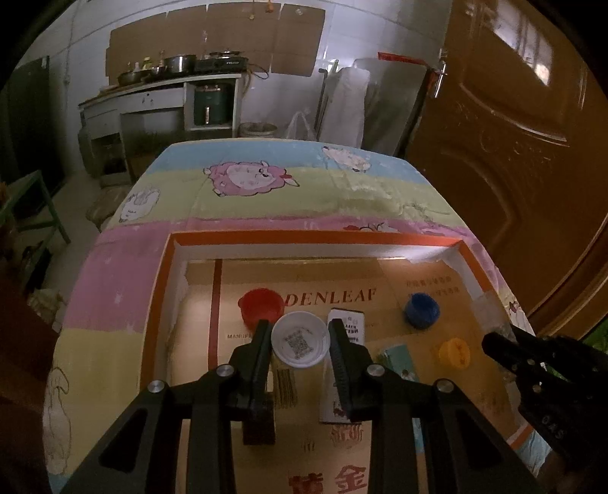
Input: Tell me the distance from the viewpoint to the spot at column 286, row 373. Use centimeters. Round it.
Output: 14 centimeters
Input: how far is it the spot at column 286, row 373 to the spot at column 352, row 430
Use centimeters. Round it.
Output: 6 centimeters
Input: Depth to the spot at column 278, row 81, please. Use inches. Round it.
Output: 54 inches
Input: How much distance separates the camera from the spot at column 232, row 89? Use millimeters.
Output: 1114 millimeters
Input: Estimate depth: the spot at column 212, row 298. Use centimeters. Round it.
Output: 17 centimeters
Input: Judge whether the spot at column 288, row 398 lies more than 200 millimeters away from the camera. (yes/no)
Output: No
